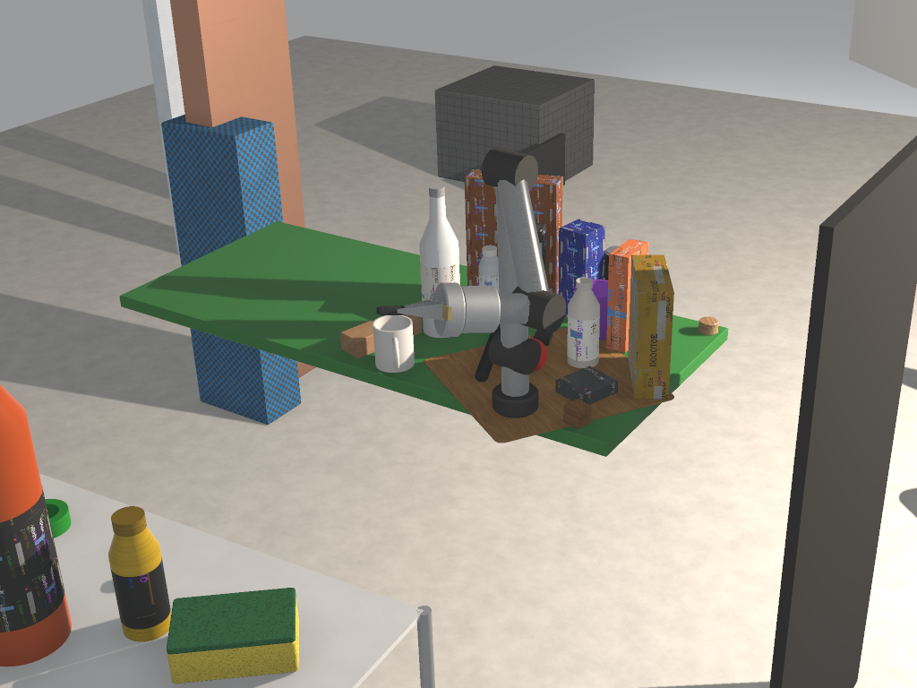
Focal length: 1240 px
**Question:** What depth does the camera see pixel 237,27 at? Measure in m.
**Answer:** ~3.32 m

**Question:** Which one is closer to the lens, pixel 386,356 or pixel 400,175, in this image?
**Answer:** Pixel 386,356

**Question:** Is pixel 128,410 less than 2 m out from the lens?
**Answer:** No

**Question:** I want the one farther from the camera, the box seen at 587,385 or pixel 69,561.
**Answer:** The box seen at 587,385

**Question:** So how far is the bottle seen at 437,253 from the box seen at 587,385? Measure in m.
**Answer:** ~0.40 m

